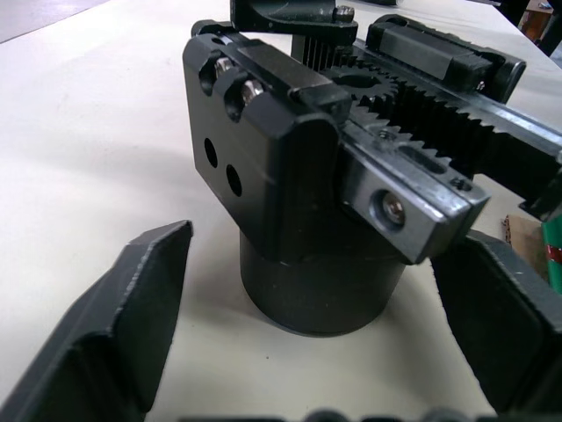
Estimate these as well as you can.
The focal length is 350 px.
Less than 3 cm between the lens and pixel (356, 83)? Return JSON.
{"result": false}

Of the two, pixel (538, 372) and pixel (294, 376), which is closest to the camera? Return JSON.
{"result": "pixel (538, 372)"}

From where the camera stands, is pixel (32, 269) or pixel (252, 67) closer? Return JSON.
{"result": "pixel (252, 67)"}

Could you estimate how far pixel (221, 40) is from the camera (cm)? Roughly is fine. Return JSON.
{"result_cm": 7}

How far is pixel (356, 83) to pixel (32, 269) (cm)? Roughly is fine. Return JSON.
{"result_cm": 10}

I want to know how far pixel (218, 51) is from pixel (252, 67). I need it in cm. Roughly is fine. Return JSON.
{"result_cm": 1}

Pixel (218, 51) is less than 4.6 cm from camera, true? Return JSON.
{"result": false}

Estimate how far pixel (538, 372) lies from pixel (221, 40) in the physical scene. I need it in cm. Roughly is fine. Return JSON.
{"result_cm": 9}

